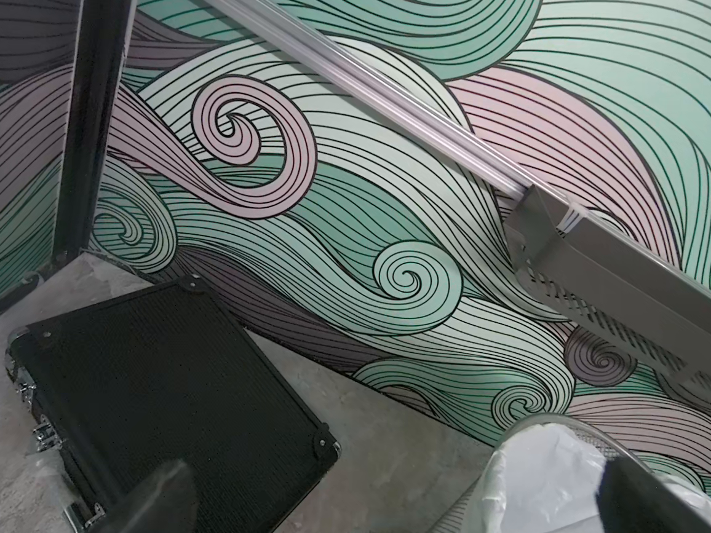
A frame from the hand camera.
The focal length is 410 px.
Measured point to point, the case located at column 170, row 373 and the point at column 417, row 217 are 33.5 cm apart.
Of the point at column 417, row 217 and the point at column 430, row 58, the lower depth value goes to the point at column 430, row 58.
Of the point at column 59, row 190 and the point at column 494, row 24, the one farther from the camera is the point at column 59, row 190.
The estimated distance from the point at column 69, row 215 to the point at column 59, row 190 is 3.7 cm.
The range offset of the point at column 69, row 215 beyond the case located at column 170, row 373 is 13.5 cm.
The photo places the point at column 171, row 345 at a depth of 49.9 cm.
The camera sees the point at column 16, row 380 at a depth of 44.4 cm.
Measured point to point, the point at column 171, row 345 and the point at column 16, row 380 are 13.3 cm apart.
